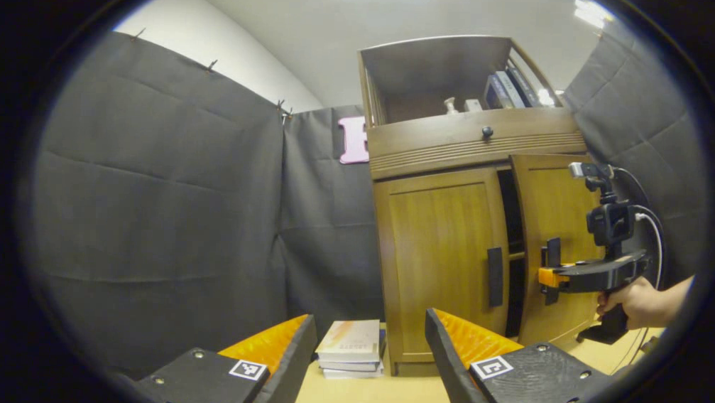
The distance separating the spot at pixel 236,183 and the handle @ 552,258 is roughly 1.25 metres.
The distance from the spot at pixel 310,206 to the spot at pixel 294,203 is 0.10 metres.
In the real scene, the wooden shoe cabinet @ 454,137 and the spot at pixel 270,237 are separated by 1.03 metres, point to point.
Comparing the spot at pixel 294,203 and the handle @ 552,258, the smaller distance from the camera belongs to the handle @ 552,258.
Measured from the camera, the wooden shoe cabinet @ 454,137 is 0.48 metres away.
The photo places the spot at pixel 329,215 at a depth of 1.23 metres.
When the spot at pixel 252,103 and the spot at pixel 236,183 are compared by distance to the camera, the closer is the spot at pixel 236,183.
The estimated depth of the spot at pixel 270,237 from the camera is 1.13 metres.
